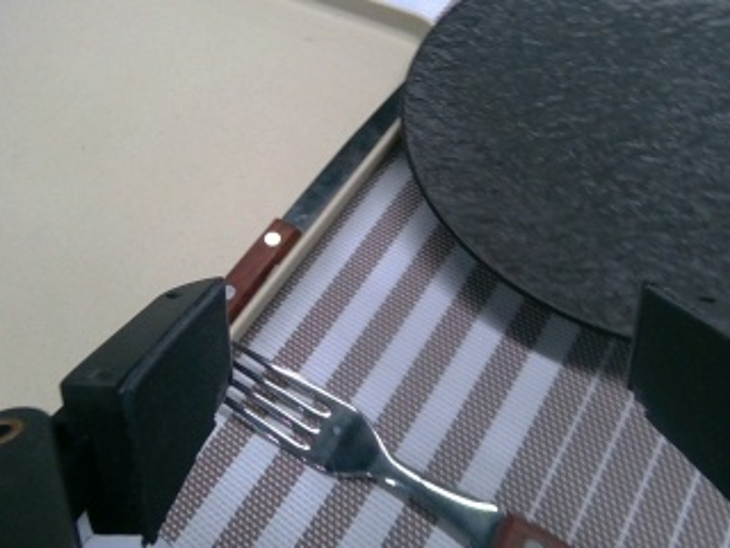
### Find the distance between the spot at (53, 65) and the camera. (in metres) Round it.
Looks like 0.28 metres.

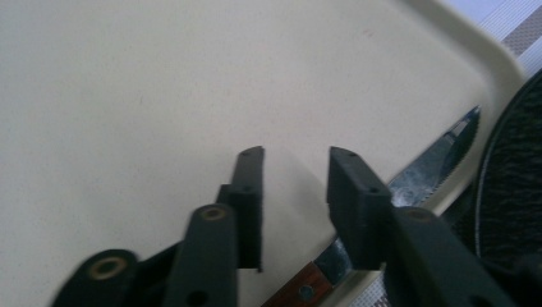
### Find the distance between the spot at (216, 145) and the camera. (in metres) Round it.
Looks like 0.14 metres.

